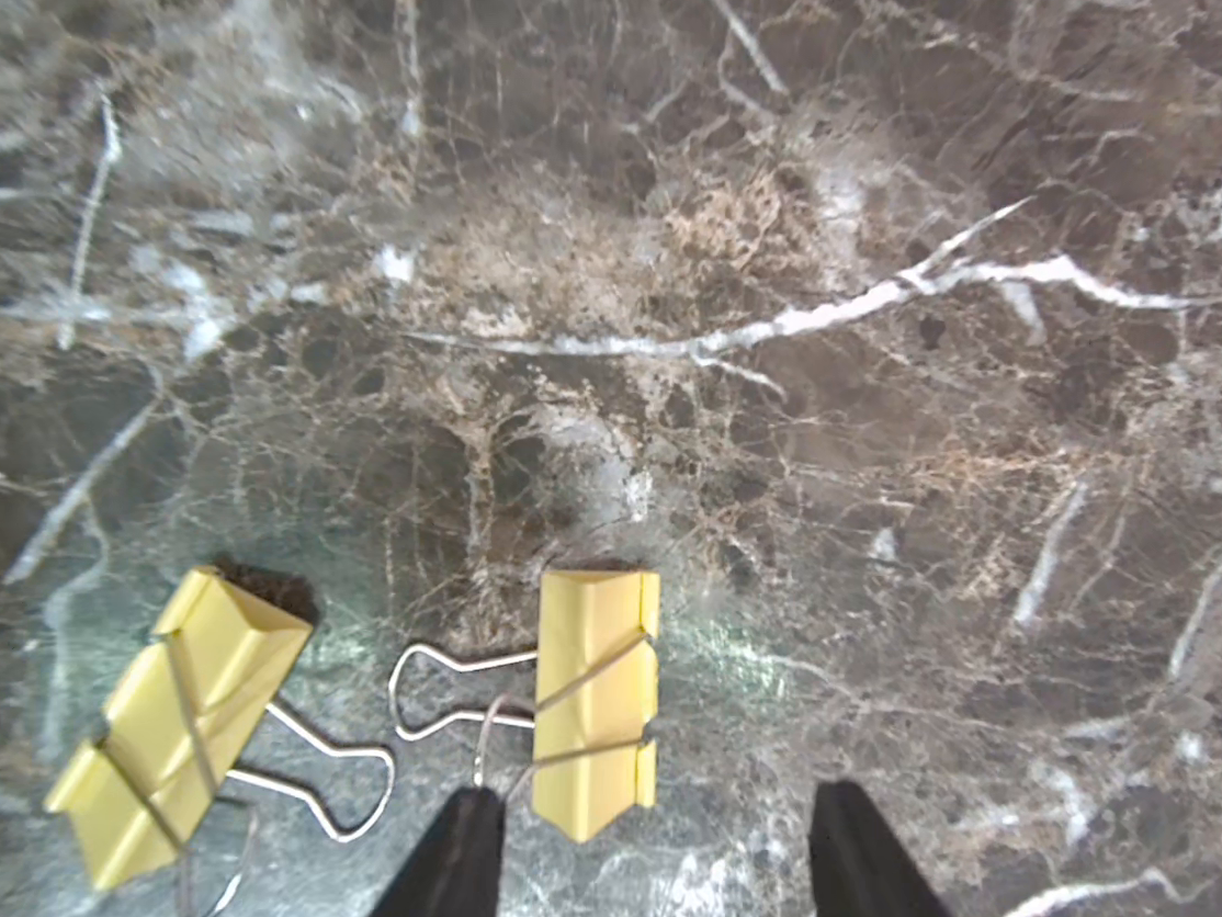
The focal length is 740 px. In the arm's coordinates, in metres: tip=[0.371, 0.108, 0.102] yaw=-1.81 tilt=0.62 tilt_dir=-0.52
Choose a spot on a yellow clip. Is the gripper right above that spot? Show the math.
Yellow clip: at (600, 612)
Where the gripper would land: (594, 708)
Gap right in the image: about 0.001 m
Gap up in the image: about 0.018 m
Image right, in the arm's axes = (cos(yaw), sin(yaw)) = (cos(-1.81), sin(-1.81)) = (-0.237, -0.972)
Image up, in the arm's axes = (-sin(yaw), cos(yaw)) = (0.972, -0.237)
Move = gap right * image right + gap up * image up = 0.001 * (-0.237, -0.972) + 0.018 * (0.972, -0.237) = (0.017, -0.005) m
Goal = tip + move = (0.371, 0.108) + (0.017, -0.005) = (0.388, 0.103) m
Length of the move = sqrt(0.017^2 + (-0.005)^2) = 0.018 m
Lined up (within 0.02 m)? 0.018 < 0.02, so yes
